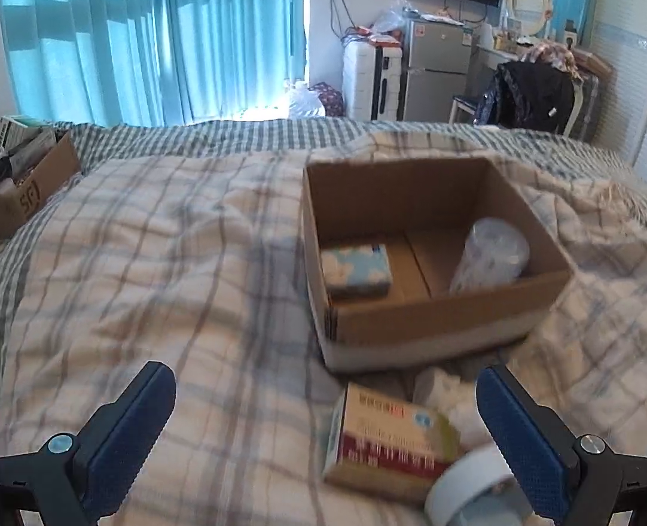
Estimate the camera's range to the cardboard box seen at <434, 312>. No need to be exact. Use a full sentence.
Relative to the camera, the cardboard box seen at <434, 312> sits at a depth of 0.25 meters.
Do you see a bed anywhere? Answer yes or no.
Yes
